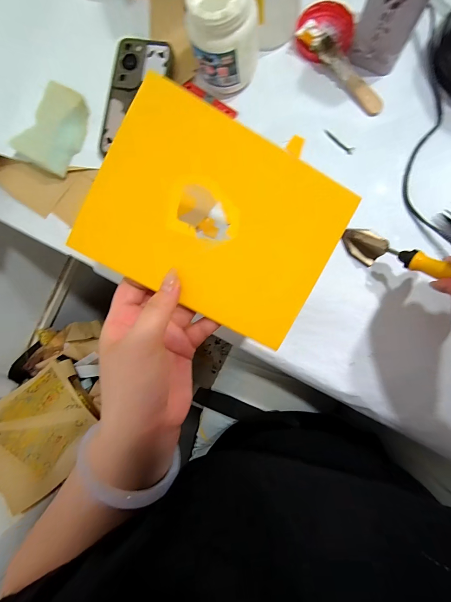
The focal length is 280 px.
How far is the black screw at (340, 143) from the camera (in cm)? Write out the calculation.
Edge pixels: (324, 132), (353, 152)
Physical span ≈ 4.3 cm
Apparent span = sqrt((353 - 324)^2 + (152 - 132)^2) = 35 px
Depth = focal length * physical span / apparent span = 280 * 4.3 / 35 = 34.4 cm
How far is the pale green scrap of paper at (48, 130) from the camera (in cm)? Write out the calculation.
Edge pixels: (78, 92), (33, 165)
Physical span ≈ 11.2 cm
Apparent span = sqrt((78 - 33)^2 + (165 - 92)^2) = 86 px
Depth = focal length * physical span / apparent span = 280 * 11.2 / 86 = 36.5 cm
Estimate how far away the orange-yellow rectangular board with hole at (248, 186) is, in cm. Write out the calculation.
Edge pixels: (107, 155), (322, 273)
Physical span ≈ 19.9 cm
Apparent span = sqrt((322 - 107)^2 + (273 - 155)^2) = 245 px
Depth = focal length * physical span / apparent span = 280 * 19.9 / 245 = 22.7 cm
